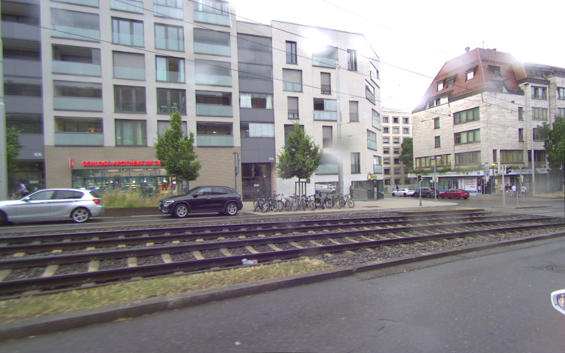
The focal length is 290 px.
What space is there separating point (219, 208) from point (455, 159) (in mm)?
44356

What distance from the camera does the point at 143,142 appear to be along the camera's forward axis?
85.8 feet

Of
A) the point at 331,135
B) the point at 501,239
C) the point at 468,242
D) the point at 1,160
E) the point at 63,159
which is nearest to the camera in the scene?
the point at 468,242

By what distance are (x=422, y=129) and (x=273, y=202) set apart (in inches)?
1699

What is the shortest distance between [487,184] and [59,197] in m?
50.8

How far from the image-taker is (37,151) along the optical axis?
2341cm

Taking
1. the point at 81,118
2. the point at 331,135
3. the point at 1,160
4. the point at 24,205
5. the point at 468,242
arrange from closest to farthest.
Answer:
1. the point at 468,242
2. the point at 24,205
3. the point at 1,160
4. the point at 81,118
5. the point at 331,135

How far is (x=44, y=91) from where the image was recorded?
926 inches

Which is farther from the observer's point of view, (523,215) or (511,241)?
(523,215)

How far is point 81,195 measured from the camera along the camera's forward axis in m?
12.6

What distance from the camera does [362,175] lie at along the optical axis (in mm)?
33722

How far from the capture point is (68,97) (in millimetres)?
23997

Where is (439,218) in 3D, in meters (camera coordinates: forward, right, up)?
(14.13, 7.56, -1.88)

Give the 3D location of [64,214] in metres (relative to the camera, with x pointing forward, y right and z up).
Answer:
(12.20, -9.29, -1.45)

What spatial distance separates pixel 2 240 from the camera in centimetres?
743

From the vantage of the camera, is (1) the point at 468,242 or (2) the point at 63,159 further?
(2) the point at 63,159

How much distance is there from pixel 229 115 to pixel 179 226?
2038cm

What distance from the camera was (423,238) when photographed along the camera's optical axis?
855 centimetres

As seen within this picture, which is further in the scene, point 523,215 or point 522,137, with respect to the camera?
point 522,137

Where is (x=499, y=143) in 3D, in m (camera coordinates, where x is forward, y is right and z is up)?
(42.97, 31.85, 4.93)

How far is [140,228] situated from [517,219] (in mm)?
17076

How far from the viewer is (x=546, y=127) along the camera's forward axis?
46.1 metres

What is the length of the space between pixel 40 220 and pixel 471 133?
5093 cm
